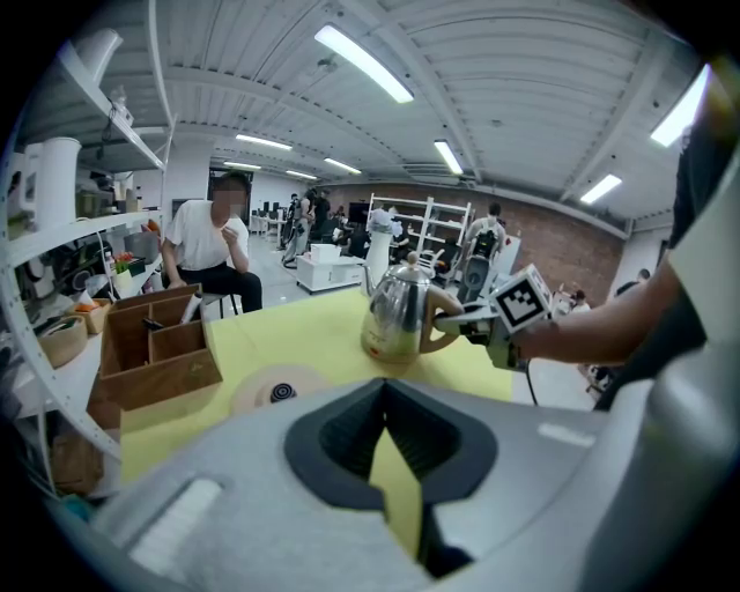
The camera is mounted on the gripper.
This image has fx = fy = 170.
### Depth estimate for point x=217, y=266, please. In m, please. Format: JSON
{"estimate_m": 0.97}

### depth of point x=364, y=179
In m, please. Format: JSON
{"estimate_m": 5.07}

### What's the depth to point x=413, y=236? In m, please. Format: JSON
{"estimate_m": 4.55}

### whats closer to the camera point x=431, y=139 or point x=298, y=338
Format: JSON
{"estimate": "point x=298, y=338"}

